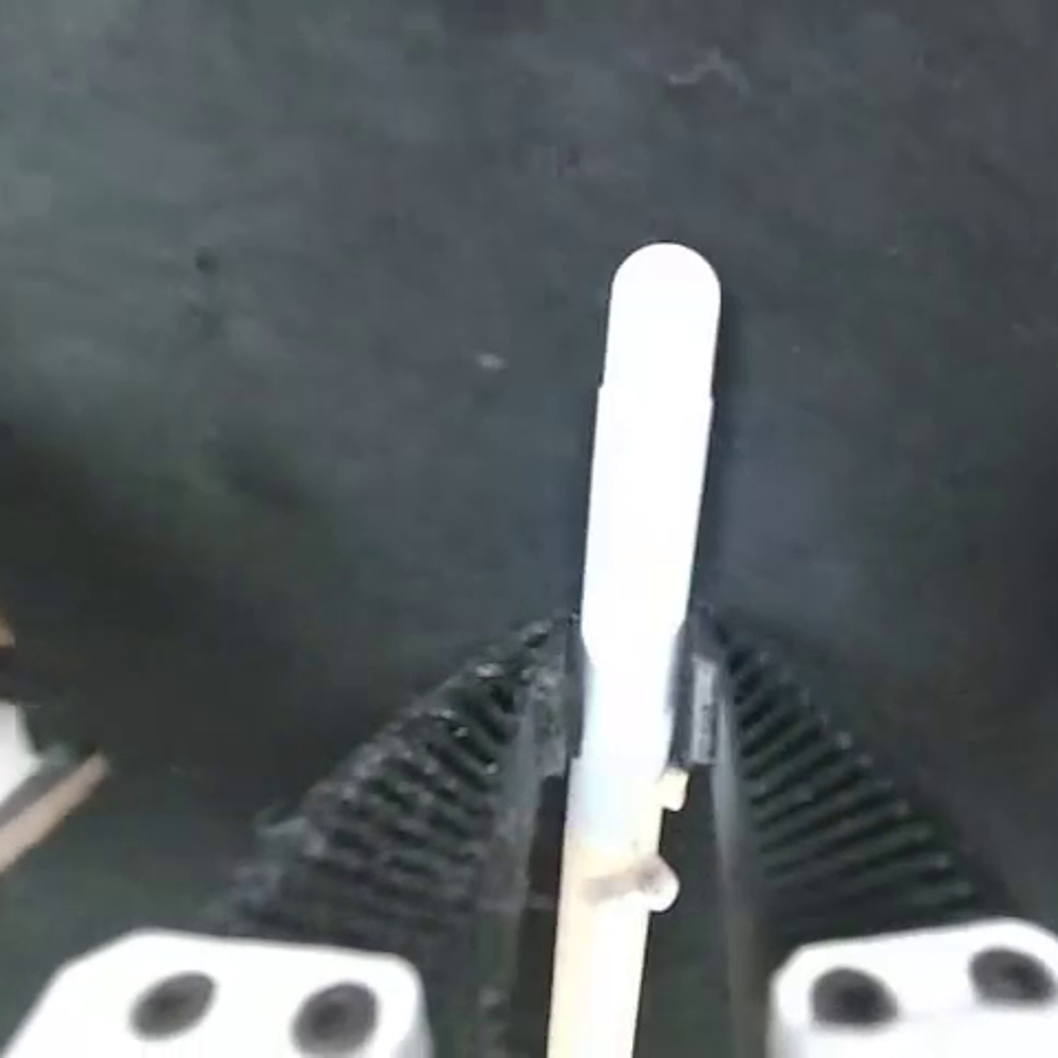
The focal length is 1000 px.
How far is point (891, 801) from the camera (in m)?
0.097
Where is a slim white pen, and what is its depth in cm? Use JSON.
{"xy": [646, 488], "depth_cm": 12.5}
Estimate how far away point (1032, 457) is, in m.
0.121
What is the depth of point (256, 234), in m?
0.112
